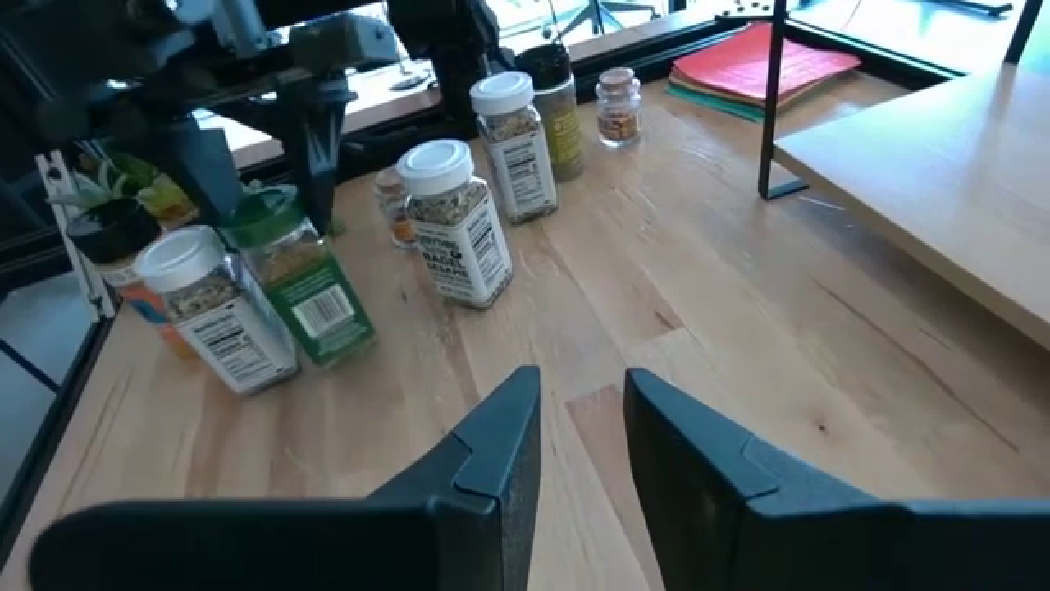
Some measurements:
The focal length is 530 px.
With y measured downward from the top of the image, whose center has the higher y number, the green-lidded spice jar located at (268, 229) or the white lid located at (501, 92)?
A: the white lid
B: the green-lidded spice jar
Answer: B
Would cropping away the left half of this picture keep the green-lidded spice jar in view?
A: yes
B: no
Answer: B
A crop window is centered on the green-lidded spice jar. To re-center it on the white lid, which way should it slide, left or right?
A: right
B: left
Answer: A
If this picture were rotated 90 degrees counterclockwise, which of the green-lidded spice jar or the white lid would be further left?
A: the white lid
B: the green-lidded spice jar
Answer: A
